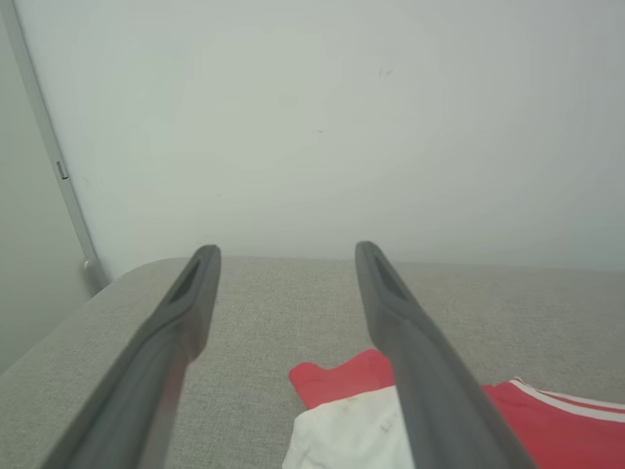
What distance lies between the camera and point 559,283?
0.375 m

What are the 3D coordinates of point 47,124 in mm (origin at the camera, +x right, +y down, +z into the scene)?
(-501, -208, 618)

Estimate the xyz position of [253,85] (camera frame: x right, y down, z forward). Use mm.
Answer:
(-97, -248, 559)

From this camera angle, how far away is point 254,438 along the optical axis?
252 mm

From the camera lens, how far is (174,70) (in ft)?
1.841

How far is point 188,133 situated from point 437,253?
511 millimetres

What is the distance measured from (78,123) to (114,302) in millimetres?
398

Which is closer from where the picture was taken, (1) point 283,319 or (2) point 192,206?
(1) point 283,319

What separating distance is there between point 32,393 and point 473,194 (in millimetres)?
651

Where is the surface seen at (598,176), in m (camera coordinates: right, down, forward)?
(0.471, -0.095, 0.556)

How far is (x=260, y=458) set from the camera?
0.785 feet

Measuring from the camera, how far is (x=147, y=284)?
1.549ft

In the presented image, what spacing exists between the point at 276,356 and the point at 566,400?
233 mm

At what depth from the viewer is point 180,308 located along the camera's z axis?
8.0 cm

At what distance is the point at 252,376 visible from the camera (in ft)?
0.993

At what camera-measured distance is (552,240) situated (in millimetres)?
612

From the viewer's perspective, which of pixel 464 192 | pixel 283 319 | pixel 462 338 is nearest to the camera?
pixel 462 338

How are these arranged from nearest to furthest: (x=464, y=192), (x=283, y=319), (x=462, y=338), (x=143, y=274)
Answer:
1. (x=462, y=338)
2. (x=283, y=319)
3. (x=143, y=274)
4. (x=464, y=192)

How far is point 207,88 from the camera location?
1.867 ft

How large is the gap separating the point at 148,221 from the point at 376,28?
1.836 ft

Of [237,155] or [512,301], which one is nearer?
[512,301]

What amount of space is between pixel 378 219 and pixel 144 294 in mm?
408

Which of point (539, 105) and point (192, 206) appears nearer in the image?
point (539, 105)
